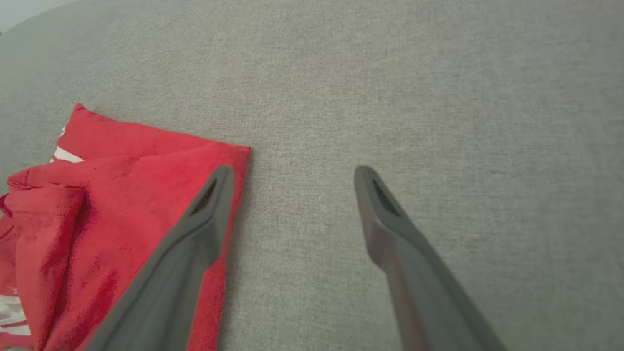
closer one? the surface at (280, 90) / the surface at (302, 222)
the surface at (302, 222)
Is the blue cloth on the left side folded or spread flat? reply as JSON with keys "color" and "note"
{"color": "red", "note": "The cloth on the left is red with some white, not blue; it looks loosely folded or bunched."}
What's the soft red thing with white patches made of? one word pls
Fabric
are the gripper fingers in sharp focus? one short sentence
No, the gripper fingers look blurry.
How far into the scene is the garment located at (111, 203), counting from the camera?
approximately 20.3 cm
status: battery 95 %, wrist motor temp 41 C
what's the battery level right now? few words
Battery at 95 %
